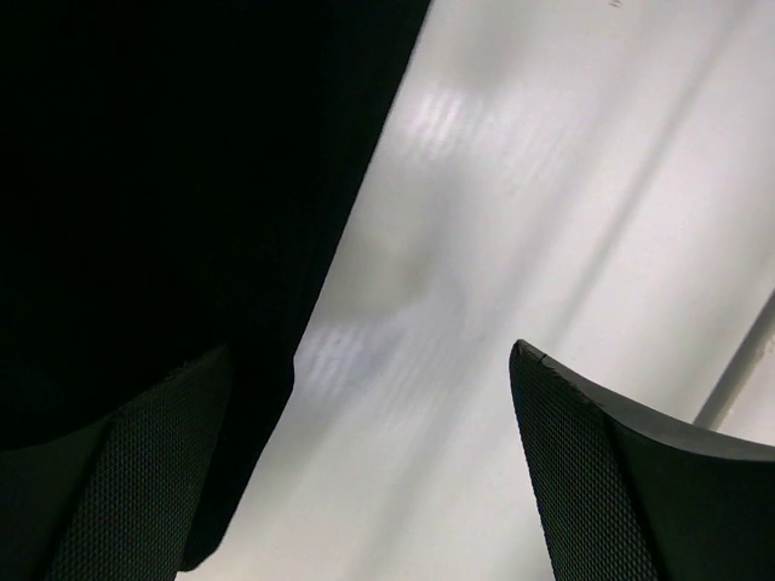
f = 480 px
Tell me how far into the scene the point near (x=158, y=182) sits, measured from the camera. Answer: 12.9 cm.
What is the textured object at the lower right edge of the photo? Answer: A gripper finger
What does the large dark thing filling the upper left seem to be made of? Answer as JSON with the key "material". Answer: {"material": "fabric"}
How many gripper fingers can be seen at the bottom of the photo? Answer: Two
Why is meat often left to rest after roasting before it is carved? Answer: Resting lets the juices settle back through the meat so fewer run out when it is cut.
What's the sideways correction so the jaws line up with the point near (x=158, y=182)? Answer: Left by 5.7 cm.
